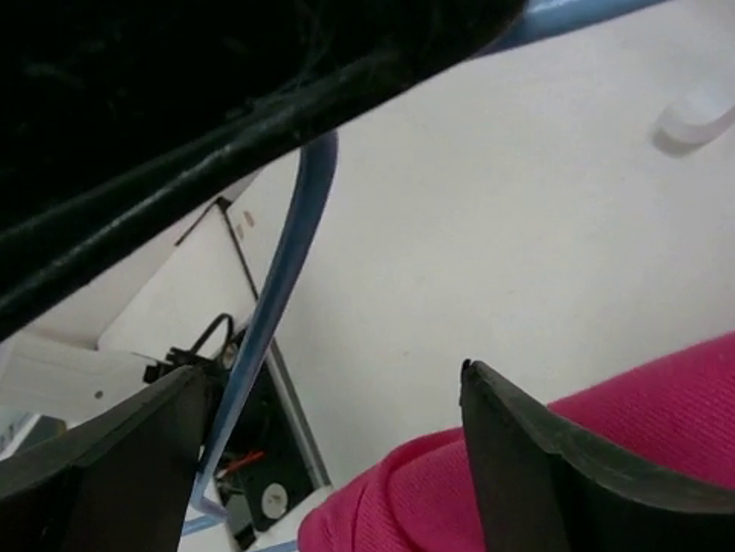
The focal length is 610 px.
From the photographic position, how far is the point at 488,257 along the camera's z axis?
47.5cm

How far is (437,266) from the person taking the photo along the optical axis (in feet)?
1.653

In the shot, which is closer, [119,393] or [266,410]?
[119,393]

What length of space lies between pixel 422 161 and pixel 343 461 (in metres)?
0.273

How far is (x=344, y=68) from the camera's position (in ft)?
0.154

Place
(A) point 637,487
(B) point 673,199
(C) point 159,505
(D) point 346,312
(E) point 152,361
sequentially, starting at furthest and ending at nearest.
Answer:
(D) point 346,312
(E) point 152,361
(B) point 673,199
(C) point 159,505
(A) point 637,487

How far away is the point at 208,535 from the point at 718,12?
599 mm

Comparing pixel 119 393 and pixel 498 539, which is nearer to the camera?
pixel 498 539

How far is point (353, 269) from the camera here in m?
0.565

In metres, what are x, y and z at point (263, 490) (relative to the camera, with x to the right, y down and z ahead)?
(-0.093, 0.191, 0.531)

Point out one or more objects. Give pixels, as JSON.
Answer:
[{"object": "trousers", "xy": [718, 416]}, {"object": "hanger wire", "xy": [283, 279]}]

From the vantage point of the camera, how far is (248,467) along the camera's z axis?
0.549 meters

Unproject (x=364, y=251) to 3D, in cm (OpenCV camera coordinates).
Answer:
(-0.3, -2.2, 56.5)

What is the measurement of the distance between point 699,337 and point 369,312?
0.262m

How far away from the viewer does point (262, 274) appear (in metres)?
0.651

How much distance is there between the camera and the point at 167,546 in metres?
0.114

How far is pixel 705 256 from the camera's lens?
37.4 centimetres

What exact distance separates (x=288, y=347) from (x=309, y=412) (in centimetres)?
7.5
